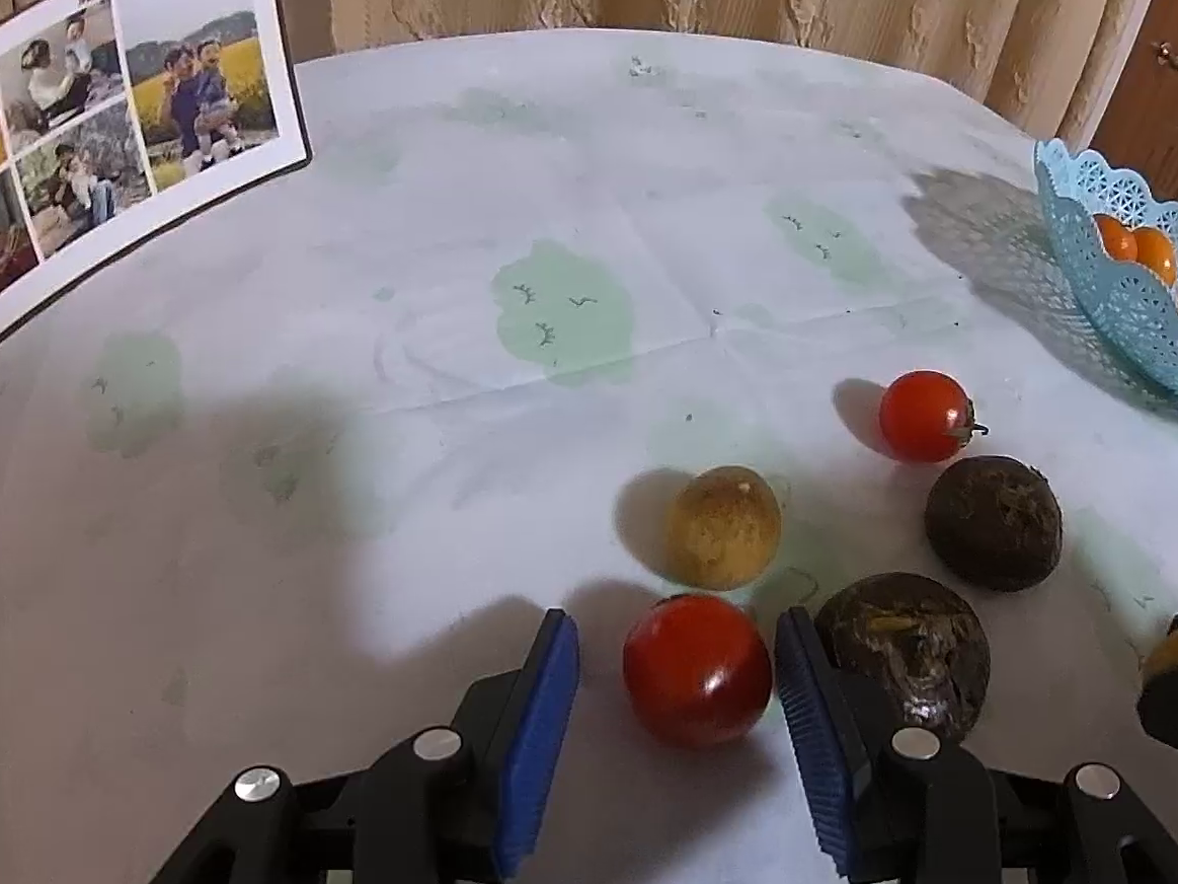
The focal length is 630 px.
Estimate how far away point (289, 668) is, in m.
0.11
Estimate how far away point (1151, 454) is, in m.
0.20
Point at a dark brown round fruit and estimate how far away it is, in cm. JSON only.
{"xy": [995, 526], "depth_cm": 13.9}
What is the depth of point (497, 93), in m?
0.30
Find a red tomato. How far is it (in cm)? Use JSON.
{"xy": [696, 668], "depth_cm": 10.4}
